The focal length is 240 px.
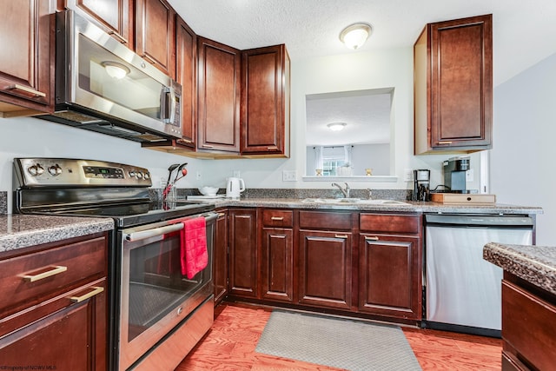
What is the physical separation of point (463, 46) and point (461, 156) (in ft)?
2.96

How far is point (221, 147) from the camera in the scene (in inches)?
88.1

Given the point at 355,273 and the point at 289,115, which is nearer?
the point at 355,273

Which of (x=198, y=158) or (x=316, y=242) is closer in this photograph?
(x=316, y=242)

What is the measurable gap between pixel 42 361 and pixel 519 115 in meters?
4.25

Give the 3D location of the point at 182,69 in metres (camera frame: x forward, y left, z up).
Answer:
(1.91, 0.76, 0.92)

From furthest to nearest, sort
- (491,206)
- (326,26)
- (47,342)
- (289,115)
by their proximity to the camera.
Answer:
(289,115) > (326,26) > (491,206) > (47,342)

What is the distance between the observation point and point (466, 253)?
1.64 m

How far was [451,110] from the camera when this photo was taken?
1.96 m

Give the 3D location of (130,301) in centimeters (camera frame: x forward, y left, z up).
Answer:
(101, 62, -49)

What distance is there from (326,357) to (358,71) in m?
2.43

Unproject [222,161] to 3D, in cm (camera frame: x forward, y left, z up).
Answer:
(269, 62, 27)

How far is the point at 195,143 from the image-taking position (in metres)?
2.07

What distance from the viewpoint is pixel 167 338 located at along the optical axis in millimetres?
1223

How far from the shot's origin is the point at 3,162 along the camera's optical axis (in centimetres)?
111

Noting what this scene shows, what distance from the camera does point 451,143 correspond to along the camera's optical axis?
1.96m

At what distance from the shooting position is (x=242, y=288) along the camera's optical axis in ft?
6.61

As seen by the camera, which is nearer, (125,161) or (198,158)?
(125,161)

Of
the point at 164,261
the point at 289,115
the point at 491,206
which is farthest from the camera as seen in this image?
the point at 289,115

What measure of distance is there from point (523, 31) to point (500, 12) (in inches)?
15.7

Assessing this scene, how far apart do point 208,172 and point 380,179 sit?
5.98 ft

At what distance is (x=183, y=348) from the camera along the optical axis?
1.35m

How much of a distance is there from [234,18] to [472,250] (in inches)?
96.2
